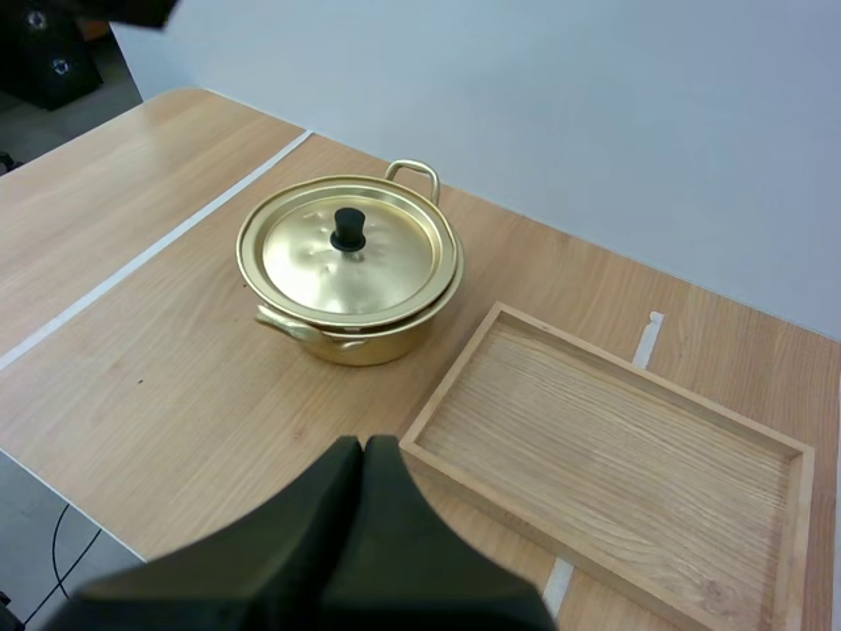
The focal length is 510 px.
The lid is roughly 166 millimetres across.
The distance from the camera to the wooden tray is 356 millimetres.
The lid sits 388 millimetres from the camera.
